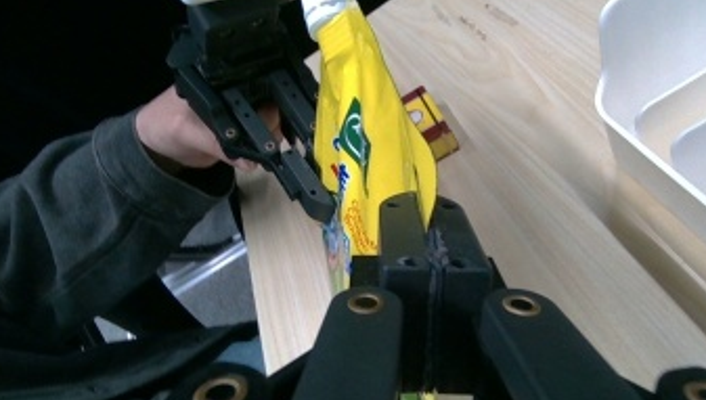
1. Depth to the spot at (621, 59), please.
22.0 cm
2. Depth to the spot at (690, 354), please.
19.3 cm
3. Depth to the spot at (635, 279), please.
22.0 cm
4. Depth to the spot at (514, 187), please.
28.6 cm
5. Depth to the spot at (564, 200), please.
26.3 cm
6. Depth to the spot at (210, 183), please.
39.0 cm
